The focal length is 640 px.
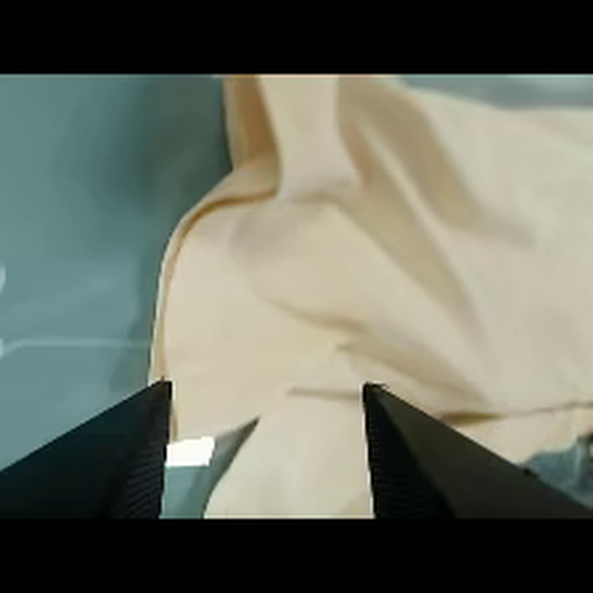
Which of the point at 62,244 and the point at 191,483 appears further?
the point at 191,483

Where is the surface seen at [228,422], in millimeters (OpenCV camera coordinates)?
(-21, 52, 285)

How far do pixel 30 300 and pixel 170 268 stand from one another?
0.173 feet

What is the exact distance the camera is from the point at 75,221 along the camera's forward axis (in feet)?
0.709

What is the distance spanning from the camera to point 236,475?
30.0 centimetres

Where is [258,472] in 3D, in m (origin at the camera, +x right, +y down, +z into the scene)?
(-0.009, 0.080, 0.308)

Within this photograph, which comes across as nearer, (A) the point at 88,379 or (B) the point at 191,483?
(A) the point at 88,379

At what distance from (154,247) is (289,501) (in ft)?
0.534

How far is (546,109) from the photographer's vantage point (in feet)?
1.095

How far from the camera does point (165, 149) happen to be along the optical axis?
0.746 feet

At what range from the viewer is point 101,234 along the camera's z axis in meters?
0.223

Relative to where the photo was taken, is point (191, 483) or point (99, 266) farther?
point (191, 483)

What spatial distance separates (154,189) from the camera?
0.230 meters

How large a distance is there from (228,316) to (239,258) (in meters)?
0.025

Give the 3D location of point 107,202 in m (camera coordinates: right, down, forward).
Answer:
(-0.059, -0.036, 0.221)

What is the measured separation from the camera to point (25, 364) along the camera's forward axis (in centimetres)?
22.1

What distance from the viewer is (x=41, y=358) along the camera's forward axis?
224 millimetres

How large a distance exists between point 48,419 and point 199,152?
0.372 feet

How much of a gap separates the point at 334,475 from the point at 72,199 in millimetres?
207

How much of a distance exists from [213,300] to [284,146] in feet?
0.221

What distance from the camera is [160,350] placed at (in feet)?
0.827
